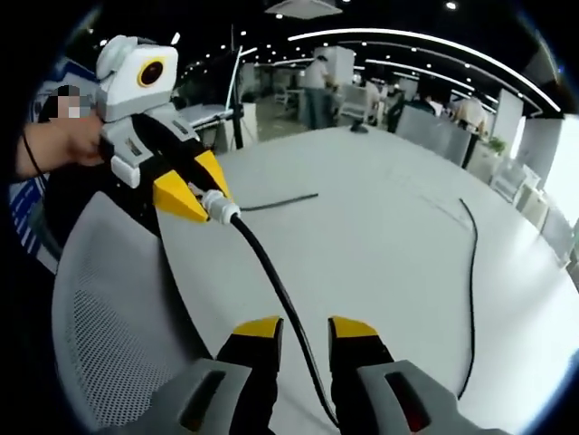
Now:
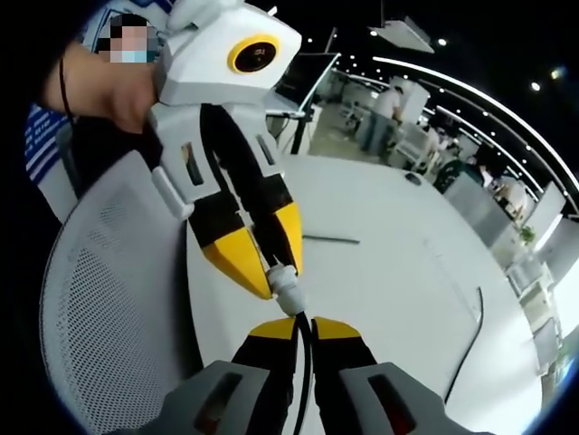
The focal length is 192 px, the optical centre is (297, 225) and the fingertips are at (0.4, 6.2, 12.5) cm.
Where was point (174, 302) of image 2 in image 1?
[168, 302]
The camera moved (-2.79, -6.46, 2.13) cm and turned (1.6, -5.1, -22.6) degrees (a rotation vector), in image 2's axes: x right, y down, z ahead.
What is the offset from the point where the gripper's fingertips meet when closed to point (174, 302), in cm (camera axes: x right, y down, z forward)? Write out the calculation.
In image 1: (168, 302)
Lens distortion: too large to triangulate
Depth by eye ~ 22.0 cm
Right of the camera ~ -18.0 cm
Down from the camera ~ 11.1 cm
Offset = (right, down, depth) - fingertips = (-18.0, 11.1, 22.0) - (0.4, 6.2, 12.5) = (-18.4, 4.9, 9.5) cm
Between the fingers? no
